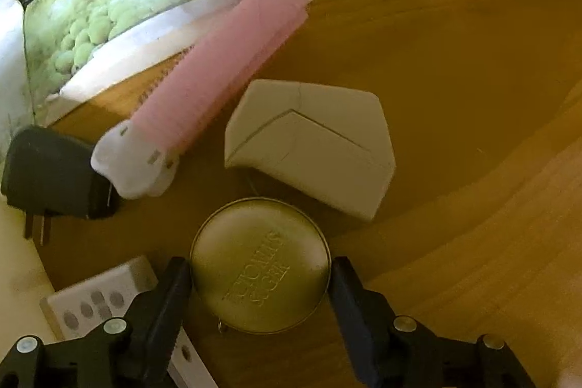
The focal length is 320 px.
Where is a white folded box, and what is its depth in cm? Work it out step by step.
Position in the image: (308, 154)
Edge pixels: (236, 106), (395, 167)
Size in pixels = √((395 − 236)² + (167 − 106)²) = 170 px
True size ≈ 5.9 cm
Depth = focal length × true size / size in pixels = 320 × 5.9 / 170 = 11.1 cm
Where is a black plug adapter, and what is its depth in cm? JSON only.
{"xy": [52, 174], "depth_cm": 10.7}
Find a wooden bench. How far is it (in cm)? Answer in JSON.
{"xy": [487, 128], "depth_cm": 12.2}
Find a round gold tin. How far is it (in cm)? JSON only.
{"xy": [261, 266], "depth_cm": 10.8}
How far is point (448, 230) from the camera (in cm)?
12.2
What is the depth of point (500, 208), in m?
0.121
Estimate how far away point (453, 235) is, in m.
0.122
